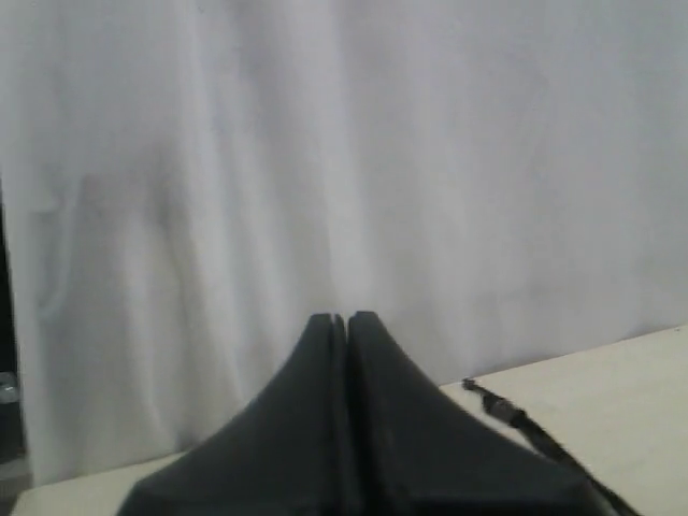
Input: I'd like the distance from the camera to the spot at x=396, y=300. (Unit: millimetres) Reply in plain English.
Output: It's about 759 millimeters away.
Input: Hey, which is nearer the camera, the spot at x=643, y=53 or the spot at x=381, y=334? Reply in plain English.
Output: Pretty sure it's the spot at x=381, y=334.
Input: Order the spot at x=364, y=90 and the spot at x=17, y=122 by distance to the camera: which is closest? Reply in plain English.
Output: the spot at x=17, y=122
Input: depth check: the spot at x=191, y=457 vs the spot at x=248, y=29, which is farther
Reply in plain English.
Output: The spot at x=248, y=29 is more distant.
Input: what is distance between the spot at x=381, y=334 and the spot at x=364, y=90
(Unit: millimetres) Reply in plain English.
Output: 636 millimeters or so.
